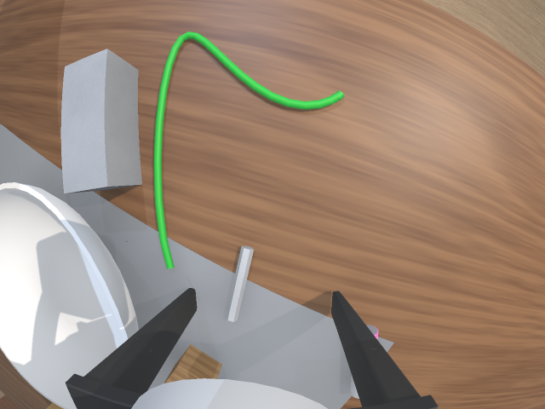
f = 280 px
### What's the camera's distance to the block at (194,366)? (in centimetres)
13.8

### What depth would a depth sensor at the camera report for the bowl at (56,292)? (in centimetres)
15.4

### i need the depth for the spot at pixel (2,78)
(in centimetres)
14.7

